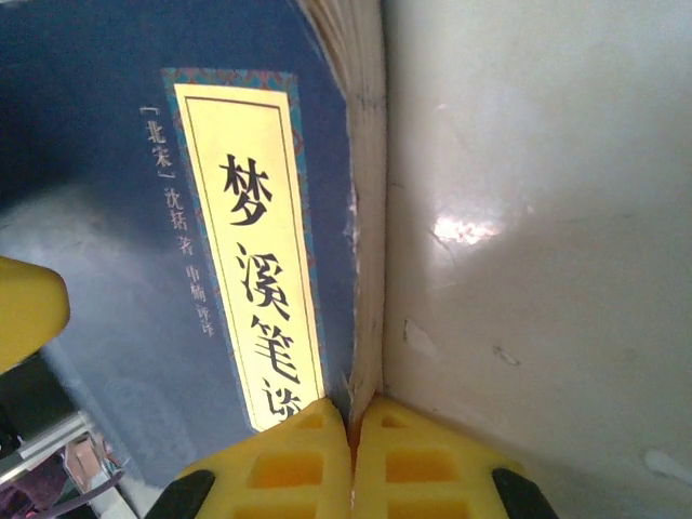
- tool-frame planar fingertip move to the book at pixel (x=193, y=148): left by 0.029 meters, up by 0.057 meters
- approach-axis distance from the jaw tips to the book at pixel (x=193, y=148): 0.013 meters
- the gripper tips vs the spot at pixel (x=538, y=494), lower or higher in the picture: higher
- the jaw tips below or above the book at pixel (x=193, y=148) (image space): below
